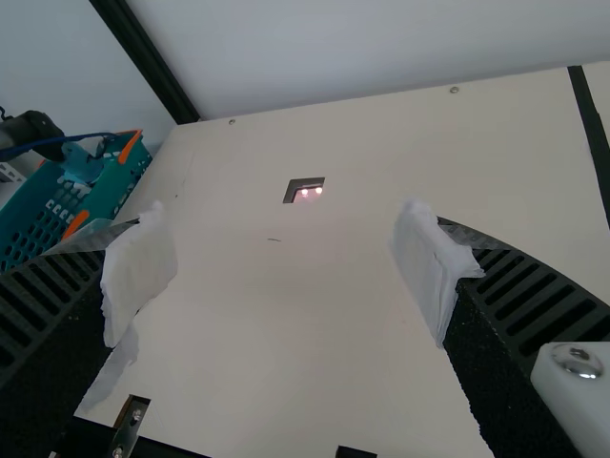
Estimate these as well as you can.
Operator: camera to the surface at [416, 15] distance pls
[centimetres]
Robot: 60.6 centimetres
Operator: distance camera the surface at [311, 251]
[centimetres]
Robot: 52.2 centimetres
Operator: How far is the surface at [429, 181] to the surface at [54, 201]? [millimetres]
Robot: 832 millimetres
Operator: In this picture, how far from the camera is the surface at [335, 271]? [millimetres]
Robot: 488 millimetres
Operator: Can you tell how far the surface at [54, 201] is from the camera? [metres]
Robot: 0.864 metres
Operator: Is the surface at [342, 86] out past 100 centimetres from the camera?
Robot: no
